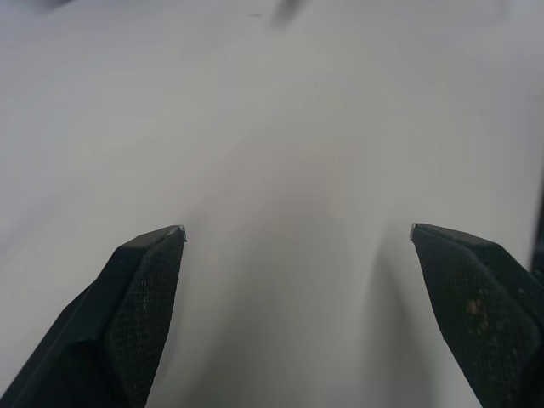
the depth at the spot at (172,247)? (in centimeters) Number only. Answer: 9.0
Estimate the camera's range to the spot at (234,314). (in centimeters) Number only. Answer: 10.3
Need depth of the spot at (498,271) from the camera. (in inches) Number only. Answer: 2.6
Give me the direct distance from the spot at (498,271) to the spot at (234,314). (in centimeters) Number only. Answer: 7.1
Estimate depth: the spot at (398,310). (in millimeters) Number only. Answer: 113
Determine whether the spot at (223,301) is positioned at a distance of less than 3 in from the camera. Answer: Nope.
